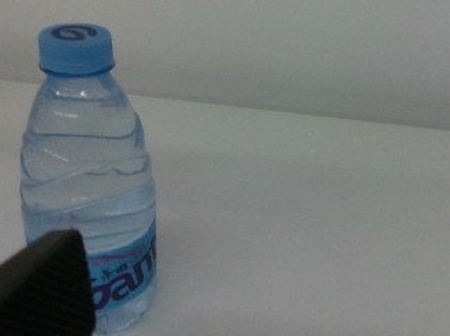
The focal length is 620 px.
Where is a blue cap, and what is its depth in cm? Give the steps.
Pixel: (75, 52)
Edge pixels: (40, 49), (112, 49)
Size in the image = 112 - 40 = 72 px
Physical size ≈ 3.0 cm
Distance from the camera = focal length · physical size / size in the image = 620 · 3.0 / 72 = 25.8 cm
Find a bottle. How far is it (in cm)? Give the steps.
Pixel: (88, 194)
Edge pixels: (20, 180), (152, 178)
Size in the image = √((152 - 20)² + (180 - 178)²) = 132 px
Physical size ≈ 6.2 cm
Distance from the camera = focal length · physical size / size in the image = 620 · 6.2 / 132 = 29.1 cm
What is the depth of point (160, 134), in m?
0.533
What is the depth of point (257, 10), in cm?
60.7
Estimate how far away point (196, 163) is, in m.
0.496
